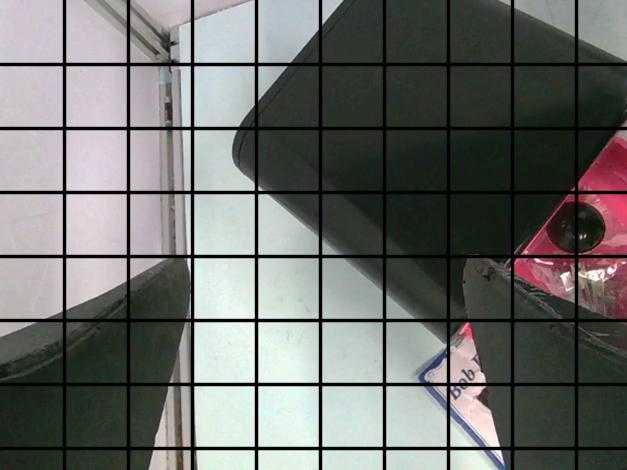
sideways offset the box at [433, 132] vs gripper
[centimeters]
Roughly 6 cm to the right.
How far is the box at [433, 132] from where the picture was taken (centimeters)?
Maybe 28 cm.
